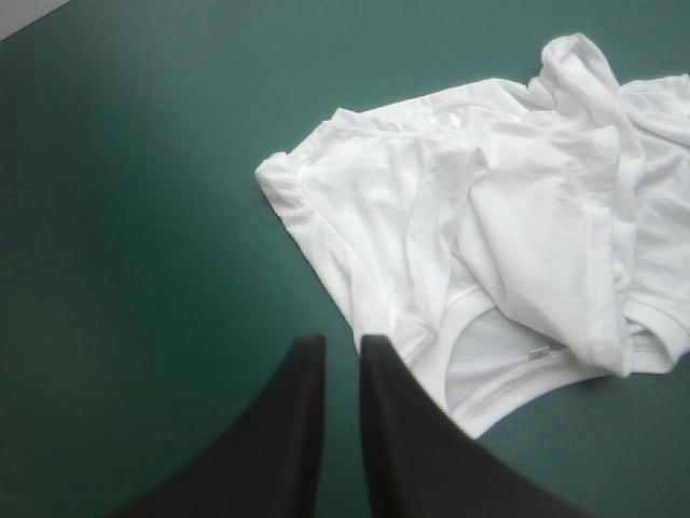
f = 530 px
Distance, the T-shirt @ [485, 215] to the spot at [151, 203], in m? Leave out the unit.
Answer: 0.296
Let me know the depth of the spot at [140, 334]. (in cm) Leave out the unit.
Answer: 44.3
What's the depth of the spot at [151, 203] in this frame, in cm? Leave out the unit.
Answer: 48.8
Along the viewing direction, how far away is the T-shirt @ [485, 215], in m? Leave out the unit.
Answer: 0.439
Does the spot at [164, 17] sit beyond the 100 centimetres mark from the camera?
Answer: no
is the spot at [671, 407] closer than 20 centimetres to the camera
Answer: no
